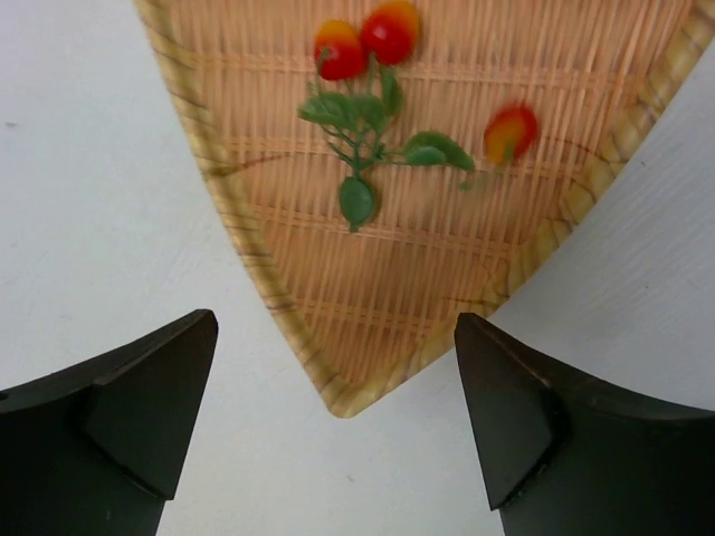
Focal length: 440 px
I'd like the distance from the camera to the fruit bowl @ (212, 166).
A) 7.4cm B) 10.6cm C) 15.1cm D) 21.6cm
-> D)
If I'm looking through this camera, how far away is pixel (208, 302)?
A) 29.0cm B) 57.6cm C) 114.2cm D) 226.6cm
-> A)
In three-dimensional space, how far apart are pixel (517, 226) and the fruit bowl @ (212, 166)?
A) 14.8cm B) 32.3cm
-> A)
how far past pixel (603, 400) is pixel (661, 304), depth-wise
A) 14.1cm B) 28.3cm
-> A)
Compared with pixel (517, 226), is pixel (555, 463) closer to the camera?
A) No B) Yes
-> B)
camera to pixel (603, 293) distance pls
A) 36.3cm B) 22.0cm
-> B)
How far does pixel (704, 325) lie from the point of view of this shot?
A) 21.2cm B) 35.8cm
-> A)
